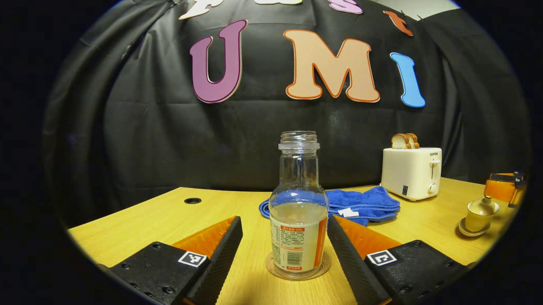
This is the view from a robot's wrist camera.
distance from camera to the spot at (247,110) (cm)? 50.3 centimetres
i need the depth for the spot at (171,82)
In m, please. 0.502 metres
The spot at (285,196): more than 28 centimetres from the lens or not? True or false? false
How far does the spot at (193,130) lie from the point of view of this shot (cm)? 52.9 centimetres
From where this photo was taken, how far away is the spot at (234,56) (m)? 0.432 metres
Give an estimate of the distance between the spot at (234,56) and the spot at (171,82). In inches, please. 11.1 inches
